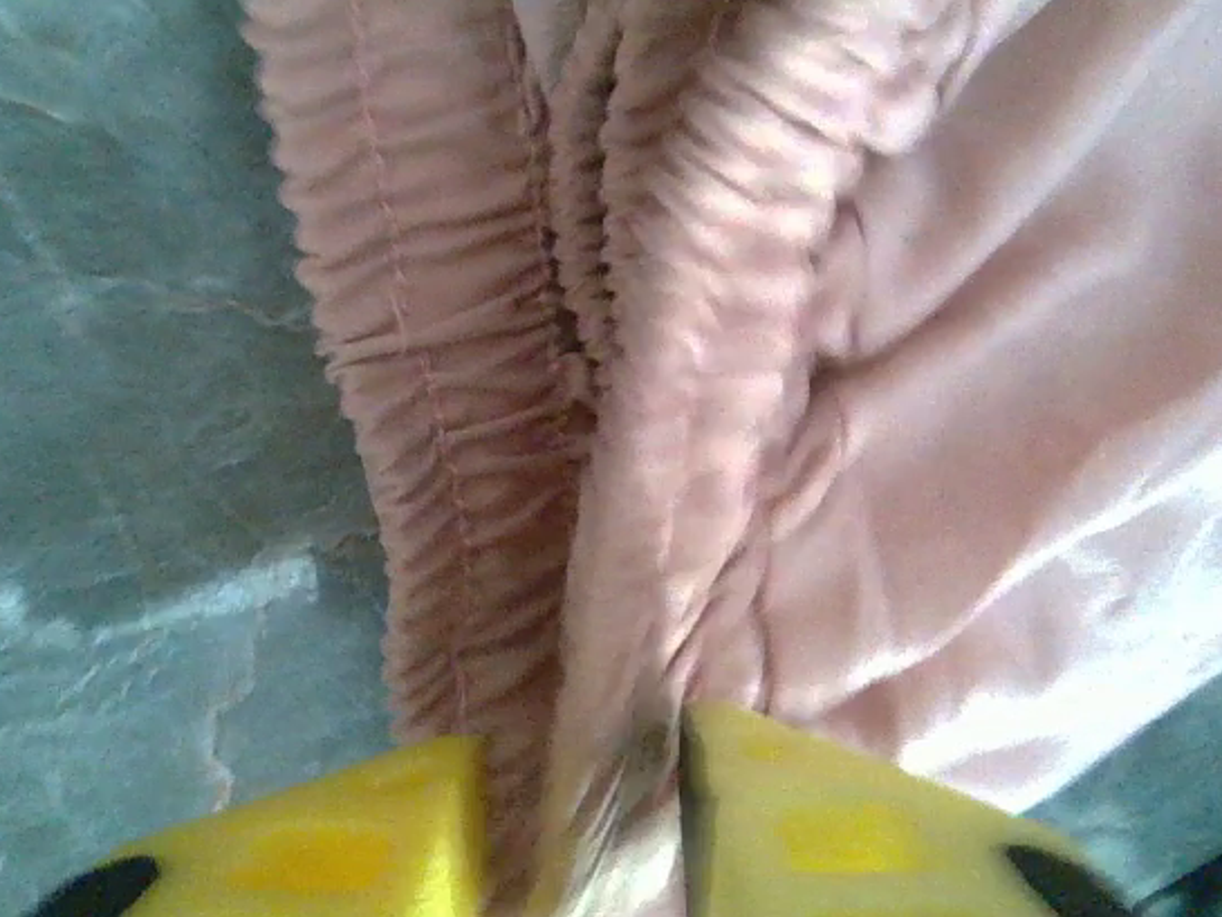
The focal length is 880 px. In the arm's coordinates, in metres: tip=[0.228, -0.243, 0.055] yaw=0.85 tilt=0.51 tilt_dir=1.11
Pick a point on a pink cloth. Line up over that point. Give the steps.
Pink cloth: pixel (868, 279)
Where the gripper would land: (576, 752)
Gap right in the picture ~ 0.061 m
Gap up in the picture ~ 0.041 m
Picture right, in the arm's axes = (cos(yaw), sin(yaw)) = (cos(0.85), sin(0.85)) = (0.660, 0.751)
Picture up, in the arm's axes = (-sin(yaw), cos(yaw)) = (-0.751, 0.660)
Move = gap right * picture right + gap up * picture up = 0.061 * (0.660, 0.751) + 0.041 * (-0.751, 0.660) = (0.009, 0.073) m
Target = tip + move = (0.228, -0.243) + (0.009, 0.073) = (0.237, -0.170) m
Distance to move = sqrt(0.009**2 + 0.073**2) = 0.074 m
Already lined up (within 0.02 m)? 0.074 >= 0.02, so no
